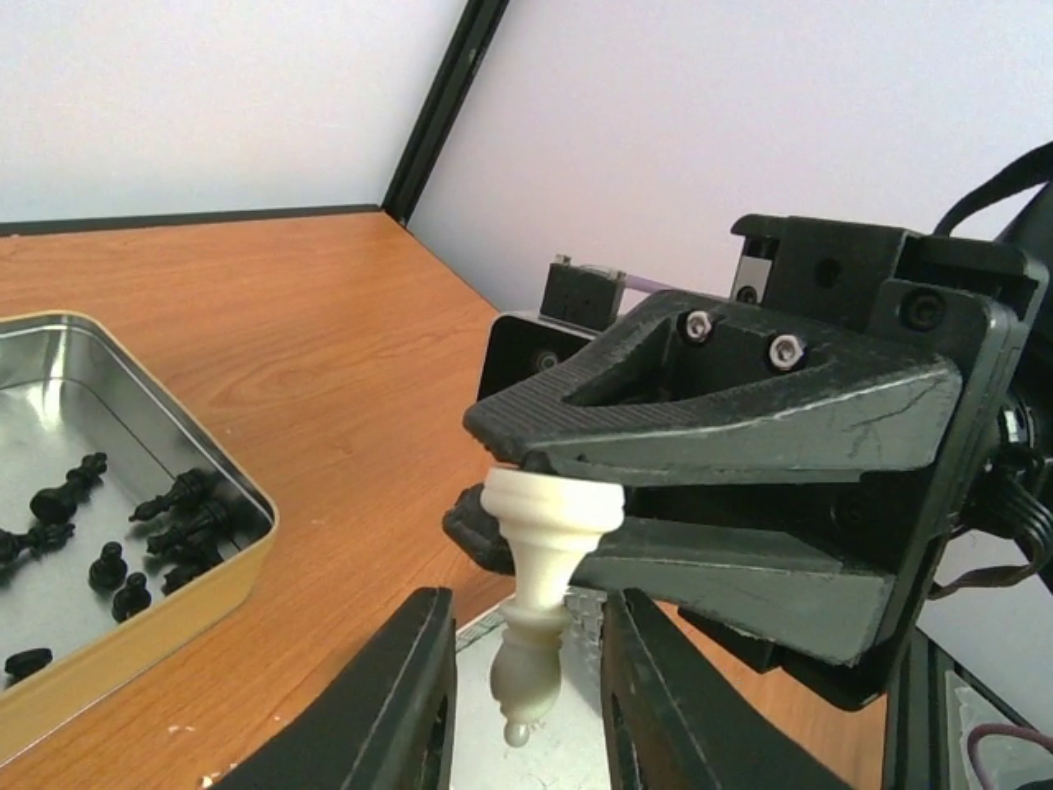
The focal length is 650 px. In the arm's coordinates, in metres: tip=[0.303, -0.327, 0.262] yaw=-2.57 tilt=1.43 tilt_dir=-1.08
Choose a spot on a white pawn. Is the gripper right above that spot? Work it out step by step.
White pawn: at (553, 519)
Going straight down, the gripper lands at: (530, 632)
Gap right in the picture: about -0.007 m, ignoring height (the point only appears right of the landing spot because of the viewpoint)
Gap up in the picture: about 0.002 m
Picture right, in the arm's axes = (cos(yaw), sin(yaw)) = (cos(-2.57), sin(-2.57)) = (-0.841, -0.541)
Picture up, in the arm's axes = (-sin(yaw), cos(yaw)) = (0.541, -0.841)
Move = gap right * picture right + gap up * picture up = -0.007 * (-0.841, -0.541) + 0.002 * (0.541, -0.841) = (0.007, 0.002) m
Goal = tip + move = (0.303, -0.327) + (0.007, 0.002) = (0.310, -0.325) m
Distance to move = sqrt(0.007^2 + 0.002^2) = 0.007 m
Lined up (within 0.02 m)? 0.007 < 0.02, so yes
